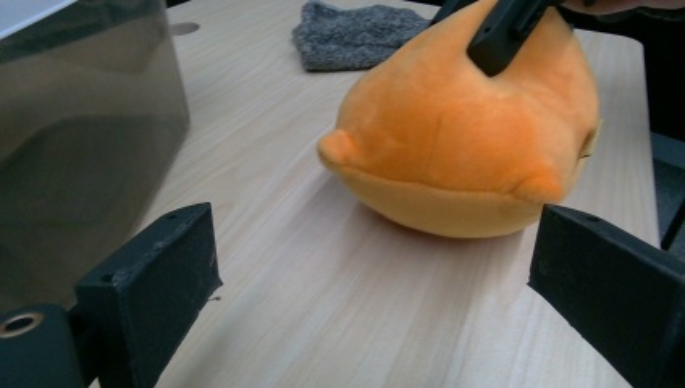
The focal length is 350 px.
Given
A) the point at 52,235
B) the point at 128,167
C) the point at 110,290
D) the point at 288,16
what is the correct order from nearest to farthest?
the point at 110,290 → the point at 52,235 → the point at 128,167 → the point at 288,16

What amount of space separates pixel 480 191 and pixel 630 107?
10.41 inches

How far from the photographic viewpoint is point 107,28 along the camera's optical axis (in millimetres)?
174

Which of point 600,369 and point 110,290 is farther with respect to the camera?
point 600,369

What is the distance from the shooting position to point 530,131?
0.145 meters

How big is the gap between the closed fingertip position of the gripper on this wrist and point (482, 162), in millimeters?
62

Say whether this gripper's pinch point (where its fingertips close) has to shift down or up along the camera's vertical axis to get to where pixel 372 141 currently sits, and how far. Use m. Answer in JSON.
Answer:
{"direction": "up", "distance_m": 0.032}

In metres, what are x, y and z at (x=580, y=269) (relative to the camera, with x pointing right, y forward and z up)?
(0.054, 0.078, -0.017)

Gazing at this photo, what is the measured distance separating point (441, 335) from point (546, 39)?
14.7cm

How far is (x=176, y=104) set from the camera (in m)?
0.261

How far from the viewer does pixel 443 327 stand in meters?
0.166

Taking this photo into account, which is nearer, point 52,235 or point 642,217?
point 52,235

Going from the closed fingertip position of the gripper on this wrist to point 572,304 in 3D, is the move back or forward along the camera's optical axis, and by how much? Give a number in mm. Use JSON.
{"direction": "back", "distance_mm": 32}

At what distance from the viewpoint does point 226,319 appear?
169 millimetres

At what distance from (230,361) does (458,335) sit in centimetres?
10.4

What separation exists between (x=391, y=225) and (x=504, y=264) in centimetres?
6.5

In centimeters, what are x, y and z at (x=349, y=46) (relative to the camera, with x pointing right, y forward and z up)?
(0.7, 36.6, 15.5)

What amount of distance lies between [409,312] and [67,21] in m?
0.200

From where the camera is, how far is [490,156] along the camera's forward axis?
14.5 cm

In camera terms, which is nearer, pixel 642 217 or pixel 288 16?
pixel 642 217

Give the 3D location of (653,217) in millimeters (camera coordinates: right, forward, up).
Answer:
(192, 215, -14)

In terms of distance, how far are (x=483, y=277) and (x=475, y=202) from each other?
0.055m

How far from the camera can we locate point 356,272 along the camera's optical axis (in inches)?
7.40

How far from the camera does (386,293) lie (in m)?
0.179

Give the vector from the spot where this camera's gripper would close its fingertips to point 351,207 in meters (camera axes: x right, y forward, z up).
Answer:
(-0.004, 0.109, -0.001)

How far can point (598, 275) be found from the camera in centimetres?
7.4

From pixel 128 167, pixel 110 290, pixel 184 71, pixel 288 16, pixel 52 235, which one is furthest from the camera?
pixel 288 16
